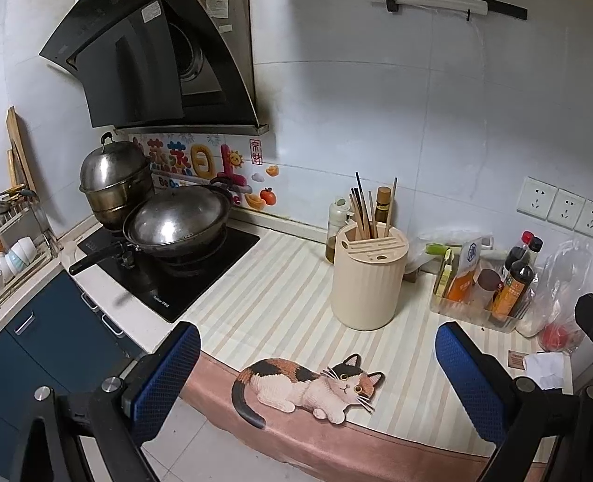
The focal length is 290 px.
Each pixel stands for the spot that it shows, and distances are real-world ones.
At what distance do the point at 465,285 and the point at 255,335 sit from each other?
0.50 metres

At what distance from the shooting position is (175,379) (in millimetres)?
90

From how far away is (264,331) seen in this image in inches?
24.00

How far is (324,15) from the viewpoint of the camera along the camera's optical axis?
19.63 inches

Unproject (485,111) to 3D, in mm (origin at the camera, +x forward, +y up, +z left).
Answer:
(455, 269, -387)

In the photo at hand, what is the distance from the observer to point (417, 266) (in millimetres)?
702

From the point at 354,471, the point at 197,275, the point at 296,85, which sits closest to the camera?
the point at 354,471

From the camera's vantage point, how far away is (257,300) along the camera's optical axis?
68.7cm

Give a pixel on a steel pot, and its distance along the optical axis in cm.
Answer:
(116, 187), 80.6 cm

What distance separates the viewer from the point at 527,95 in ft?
1.25

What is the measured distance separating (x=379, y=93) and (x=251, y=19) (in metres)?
0.39

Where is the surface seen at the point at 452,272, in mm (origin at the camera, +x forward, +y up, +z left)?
(572, -73, -347)

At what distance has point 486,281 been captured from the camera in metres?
0.55

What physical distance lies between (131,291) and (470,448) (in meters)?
0.90

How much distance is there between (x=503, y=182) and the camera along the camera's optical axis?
51.3 cm

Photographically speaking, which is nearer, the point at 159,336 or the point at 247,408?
the point at 247,408

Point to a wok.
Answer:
(179, 224)

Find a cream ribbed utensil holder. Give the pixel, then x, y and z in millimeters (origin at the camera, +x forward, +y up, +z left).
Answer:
(368, 280), at (520, -74, -133)

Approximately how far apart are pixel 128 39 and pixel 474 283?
107.9 centimetres

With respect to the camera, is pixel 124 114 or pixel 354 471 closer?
pixel 354 471
